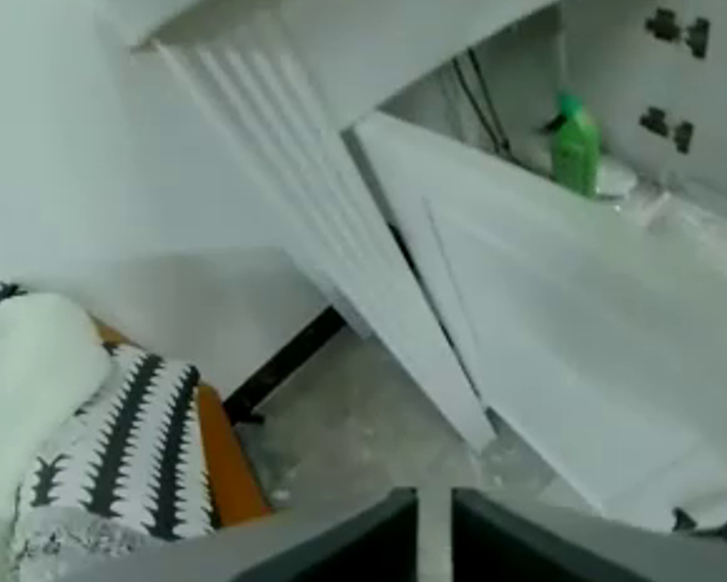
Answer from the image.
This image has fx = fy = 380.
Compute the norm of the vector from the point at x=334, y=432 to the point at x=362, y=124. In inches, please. 28.8
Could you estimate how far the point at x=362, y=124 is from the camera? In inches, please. 8.7
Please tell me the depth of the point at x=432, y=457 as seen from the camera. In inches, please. 27.5
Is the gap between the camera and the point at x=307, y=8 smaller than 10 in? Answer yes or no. Yes.
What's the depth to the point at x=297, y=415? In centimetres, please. 88.4
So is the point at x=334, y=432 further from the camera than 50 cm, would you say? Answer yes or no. Yes.
